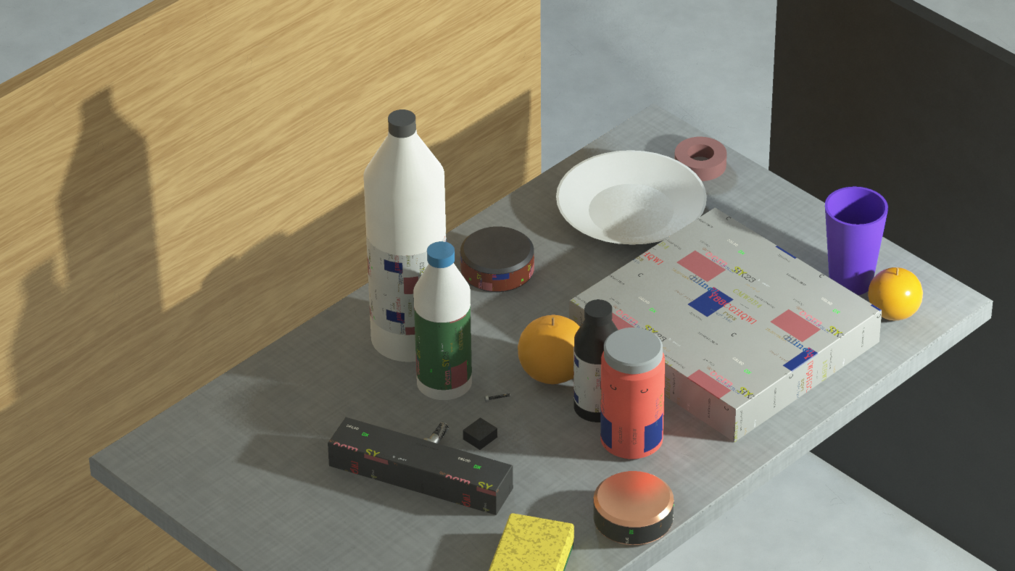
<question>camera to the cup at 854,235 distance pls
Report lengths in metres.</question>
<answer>3.90</answer>
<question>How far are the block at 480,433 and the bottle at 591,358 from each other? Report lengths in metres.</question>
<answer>0.15</answer>
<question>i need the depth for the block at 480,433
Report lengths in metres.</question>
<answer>3.77</answer>
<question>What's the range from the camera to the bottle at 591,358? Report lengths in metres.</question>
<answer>3.75</answer>
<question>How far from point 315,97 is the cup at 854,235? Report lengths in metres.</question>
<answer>0.67</answer>
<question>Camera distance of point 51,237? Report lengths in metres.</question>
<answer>3.88</answer>
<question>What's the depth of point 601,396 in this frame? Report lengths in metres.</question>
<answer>3.73</answer>
